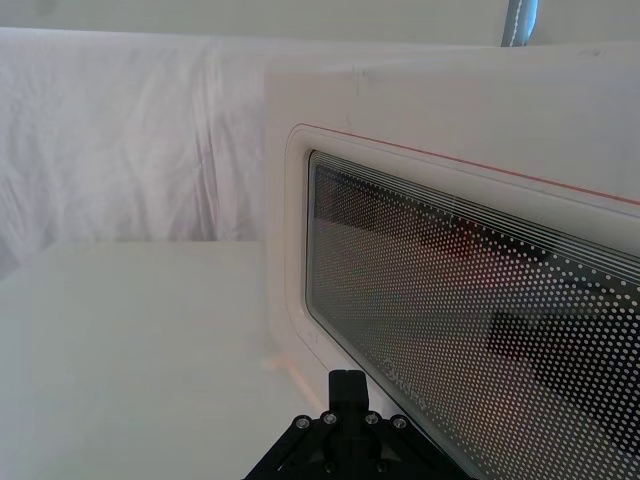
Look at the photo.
Input: What's the camera depth reading for the spot at <118, 400>?
A) 325 mm B) 492 mm
Output: A
Input: What's the camera depth reading for the spot at <239, 91>?
A) 1194 mm B) 2287 mm C) 326 mm D) 623 mm
Output: D
Input: What's the camera depth reading for the spot at <207, 31>?
A) 823 mm B) 1356 mm
Output: A
Input: What's the camera depth reading for the spot at <24, 304>?
A) 853 mm B) 130 mm C) 243 mm D) 456 mm
Output: D
Input: What's the camera depth reading for the spot at <221, 414>?
A) 143 mm B) 313 mm C) 687 mm D) 1506 mm
Output: B
Input: What's the camera depth reading for the spot at <193, 414>?
A) 313 mm B) 1387 mm C) 659 mm
Output: A
Input: How far back from the lens is the spot at <211, 271>?
A) 2304 mm B) 265 mm C) 545 mm D) 1121 mm
Output: C
Input: how far away is the spot at <207, 31> from the spot at <24, 304>
A) 290 mm B) 431 mm C) 949 mm D) 640 mm
Output: D
